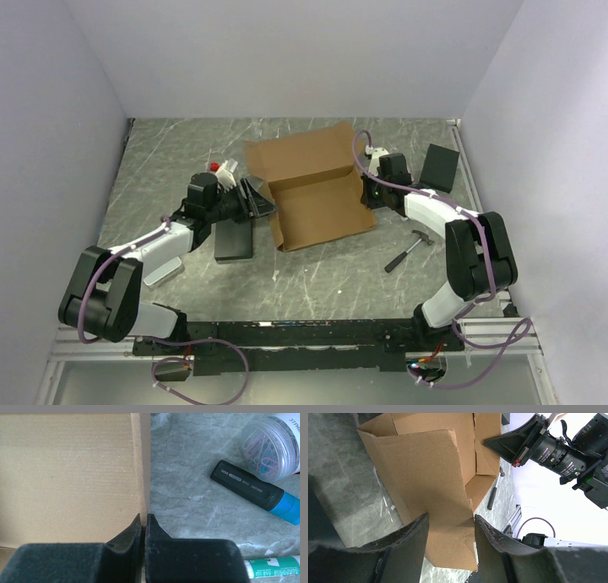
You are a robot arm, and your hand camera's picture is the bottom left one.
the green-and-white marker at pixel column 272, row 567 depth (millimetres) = 169
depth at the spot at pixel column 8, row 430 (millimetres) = 171
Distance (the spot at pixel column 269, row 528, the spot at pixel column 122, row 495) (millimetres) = 179
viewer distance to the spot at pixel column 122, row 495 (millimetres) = 172
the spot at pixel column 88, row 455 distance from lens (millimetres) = 164
